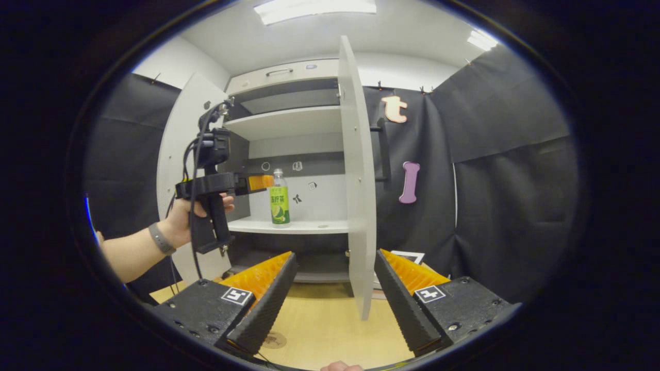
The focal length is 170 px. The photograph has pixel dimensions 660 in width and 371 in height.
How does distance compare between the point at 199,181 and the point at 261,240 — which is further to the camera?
the point at 261,240

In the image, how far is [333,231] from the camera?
0.49 metres

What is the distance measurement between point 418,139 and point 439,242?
2.686ft

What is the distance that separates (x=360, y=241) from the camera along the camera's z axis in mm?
275

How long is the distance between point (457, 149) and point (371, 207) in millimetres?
1049

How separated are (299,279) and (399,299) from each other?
589mm

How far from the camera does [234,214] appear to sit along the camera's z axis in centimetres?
62.9

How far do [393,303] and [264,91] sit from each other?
77.2cm

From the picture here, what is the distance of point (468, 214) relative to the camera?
77.7 centimetres

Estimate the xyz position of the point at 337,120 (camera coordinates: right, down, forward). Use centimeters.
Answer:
(2.8, -31.0, 60.5)

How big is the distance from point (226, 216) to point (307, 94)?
680 mm

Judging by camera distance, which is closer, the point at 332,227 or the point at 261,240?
the point at 332,227

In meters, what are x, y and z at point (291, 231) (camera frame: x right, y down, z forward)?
(-0.125, 0.150, 0.491)

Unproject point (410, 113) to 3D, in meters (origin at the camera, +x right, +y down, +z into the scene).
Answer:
(0.573, -0.624, 0.971)

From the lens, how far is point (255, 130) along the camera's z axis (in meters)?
0.63

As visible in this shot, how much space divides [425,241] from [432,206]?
0.28 m

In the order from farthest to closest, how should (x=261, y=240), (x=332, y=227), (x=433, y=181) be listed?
(x=433, y=181) → (x=261, y=240) → (x=332, y=227)

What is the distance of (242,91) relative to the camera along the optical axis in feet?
1.59

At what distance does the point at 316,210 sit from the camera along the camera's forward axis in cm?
75.3

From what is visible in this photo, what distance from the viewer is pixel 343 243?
32.00 inches

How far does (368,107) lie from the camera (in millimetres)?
1008

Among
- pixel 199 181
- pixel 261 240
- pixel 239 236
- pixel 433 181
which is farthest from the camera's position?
pixel 433 181

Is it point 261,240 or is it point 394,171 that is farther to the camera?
point 394,171
